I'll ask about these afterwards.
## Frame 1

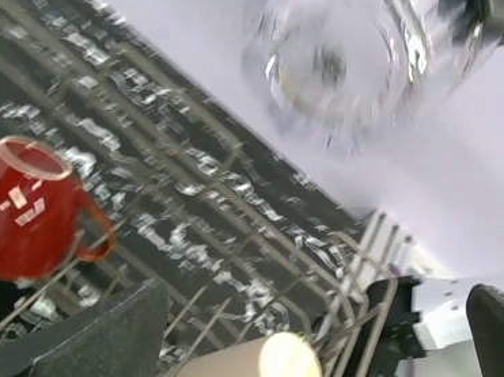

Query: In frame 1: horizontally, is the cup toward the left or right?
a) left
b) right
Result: a) left
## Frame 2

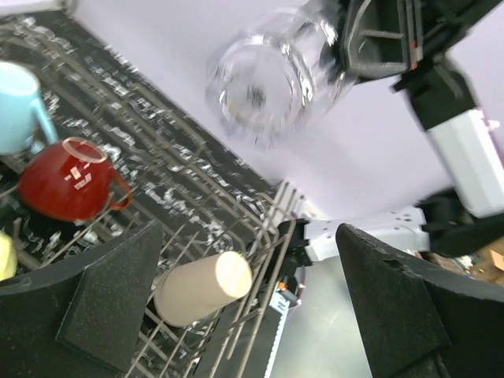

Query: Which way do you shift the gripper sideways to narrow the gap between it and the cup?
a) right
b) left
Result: b) left
